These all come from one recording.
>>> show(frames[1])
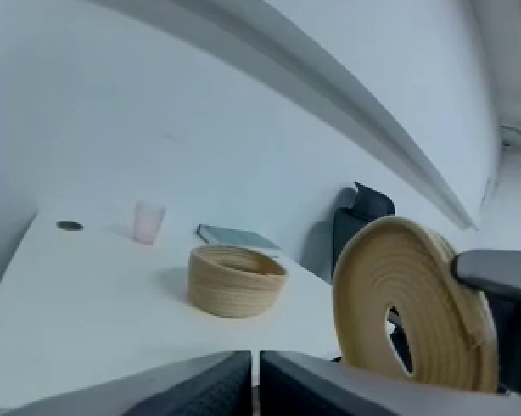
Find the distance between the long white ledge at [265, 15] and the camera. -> About 0.689 metres from the camera.
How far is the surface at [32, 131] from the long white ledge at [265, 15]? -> Roughly 0.735 metres.
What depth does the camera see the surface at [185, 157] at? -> It's 0.780 metres away.
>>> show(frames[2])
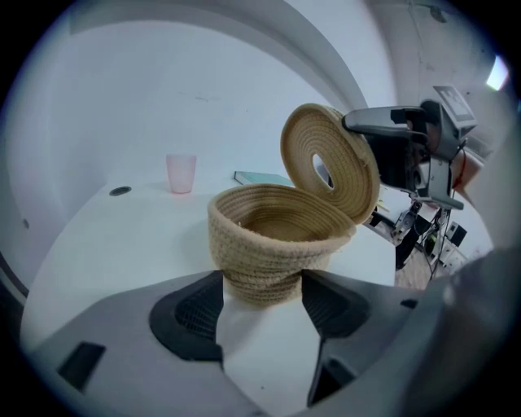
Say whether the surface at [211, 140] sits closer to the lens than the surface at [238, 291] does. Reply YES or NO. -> NO
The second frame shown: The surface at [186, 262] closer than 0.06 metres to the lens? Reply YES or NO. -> NO
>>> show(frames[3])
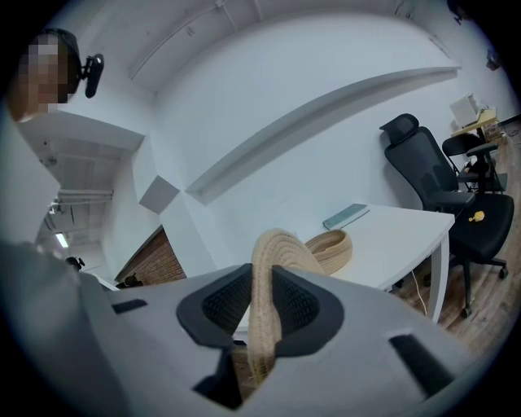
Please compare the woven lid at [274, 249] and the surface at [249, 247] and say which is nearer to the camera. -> The nearer one is the woven lid at [274, 249].
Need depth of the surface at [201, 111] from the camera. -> That's 0.788 metres.
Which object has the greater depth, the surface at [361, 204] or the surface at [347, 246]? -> The surface at [361, 204] is the farther one.
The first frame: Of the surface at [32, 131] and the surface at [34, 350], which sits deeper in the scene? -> It would be the surface at [32, 131].
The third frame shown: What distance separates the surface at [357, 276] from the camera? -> About 0.252 metres.
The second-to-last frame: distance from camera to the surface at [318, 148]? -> The depth is 0.183 metres.
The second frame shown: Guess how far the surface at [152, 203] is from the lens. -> It's 0.226 metres away.
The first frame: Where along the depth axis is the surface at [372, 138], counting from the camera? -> 1.341 metres from the camera.
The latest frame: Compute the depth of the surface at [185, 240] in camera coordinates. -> About 0.861 metres from the camera.
